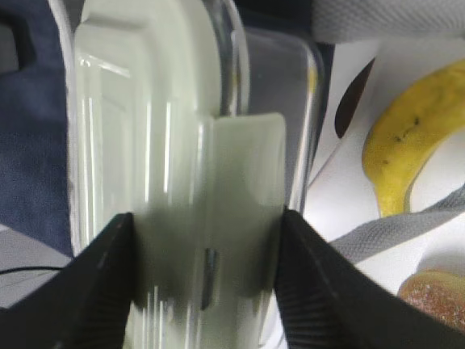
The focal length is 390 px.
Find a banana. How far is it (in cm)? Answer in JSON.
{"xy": [426, 114], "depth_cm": 21.8}
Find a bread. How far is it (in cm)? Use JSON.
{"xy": [435, 292], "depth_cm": 24.6}
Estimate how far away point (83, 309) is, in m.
0.07
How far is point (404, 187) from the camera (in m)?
0.25
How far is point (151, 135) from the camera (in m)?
0.10
